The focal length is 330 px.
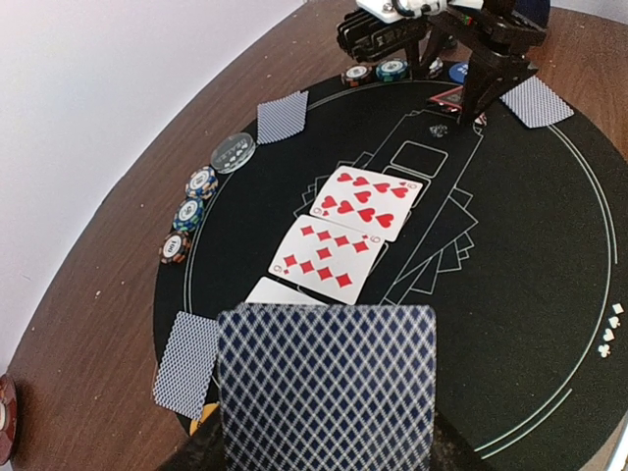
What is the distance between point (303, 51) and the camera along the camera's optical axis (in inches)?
19.21

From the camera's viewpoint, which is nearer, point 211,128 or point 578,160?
point 578,160

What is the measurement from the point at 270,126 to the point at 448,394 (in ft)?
1.145

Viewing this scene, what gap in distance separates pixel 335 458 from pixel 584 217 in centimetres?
25.3

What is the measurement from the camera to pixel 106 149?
481 mm

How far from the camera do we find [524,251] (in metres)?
0.211

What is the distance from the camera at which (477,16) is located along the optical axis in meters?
0.161

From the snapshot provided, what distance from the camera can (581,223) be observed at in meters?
0.201

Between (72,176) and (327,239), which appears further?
(72,176)

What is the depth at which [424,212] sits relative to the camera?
0.842 feet

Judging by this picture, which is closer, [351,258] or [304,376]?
[304,376]

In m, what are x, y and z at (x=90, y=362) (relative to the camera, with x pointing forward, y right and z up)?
(0.312, -0.278, -0.140)

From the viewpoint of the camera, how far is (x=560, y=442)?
141 mm

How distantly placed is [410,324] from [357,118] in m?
0.314

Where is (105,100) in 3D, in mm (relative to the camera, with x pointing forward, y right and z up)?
(448, -374, 250)

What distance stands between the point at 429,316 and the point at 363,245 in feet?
0.616

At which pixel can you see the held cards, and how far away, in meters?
[324,388], 0.069 meters

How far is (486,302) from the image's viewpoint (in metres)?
0.205
